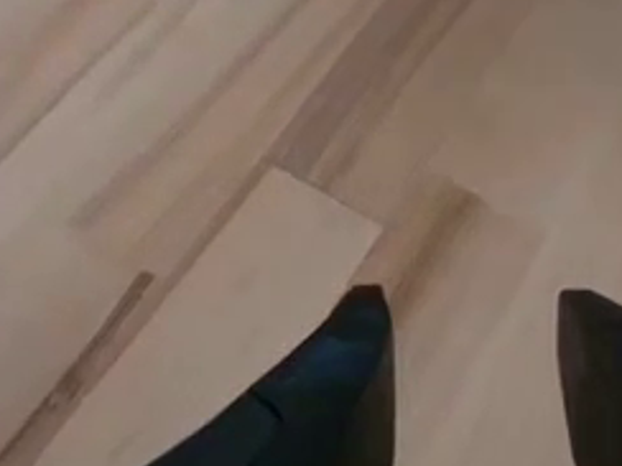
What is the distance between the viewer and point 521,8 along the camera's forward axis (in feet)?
0.972

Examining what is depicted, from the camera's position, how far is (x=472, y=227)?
26.2cm

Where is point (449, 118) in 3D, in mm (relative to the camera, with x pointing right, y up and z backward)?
(48, 39, -278)

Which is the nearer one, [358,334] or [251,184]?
[358,334]

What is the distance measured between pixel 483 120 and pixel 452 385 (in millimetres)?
92

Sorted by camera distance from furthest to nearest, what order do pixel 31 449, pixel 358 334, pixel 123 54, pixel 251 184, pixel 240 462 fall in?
pixel 123 54 > pixel 251 184 > pixel 31 449 > pixel 358 334 > pixel 240 462

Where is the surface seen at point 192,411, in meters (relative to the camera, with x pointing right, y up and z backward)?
(-0.032, -0.050, -0.242)

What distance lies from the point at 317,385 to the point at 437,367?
17.2cm

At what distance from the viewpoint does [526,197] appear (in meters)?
0.266

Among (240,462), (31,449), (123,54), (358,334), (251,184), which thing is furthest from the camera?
(123,54)

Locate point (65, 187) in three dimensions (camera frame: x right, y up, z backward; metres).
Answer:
(-0.076, 0.015, -0.271)

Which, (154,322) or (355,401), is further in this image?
(154,322)

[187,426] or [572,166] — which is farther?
[572,166]

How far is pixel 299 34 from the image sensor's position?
29.3 cm

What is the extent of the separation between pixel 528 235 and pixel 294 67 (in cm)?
9.9

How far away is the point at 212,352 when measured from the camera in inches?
9.77

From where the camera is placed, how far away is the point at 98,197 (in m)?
0.269

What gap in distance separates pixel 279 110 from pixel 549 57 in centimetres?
9.9

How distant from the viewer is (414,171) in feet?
0.887

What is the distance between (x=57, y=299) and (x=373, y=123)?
11.3 cm

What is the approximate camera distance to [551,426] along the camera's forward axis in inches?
9.30

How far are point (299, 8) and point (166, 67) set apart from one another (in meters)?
0.052

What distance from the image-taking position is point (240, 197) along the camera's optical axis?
26.8cm
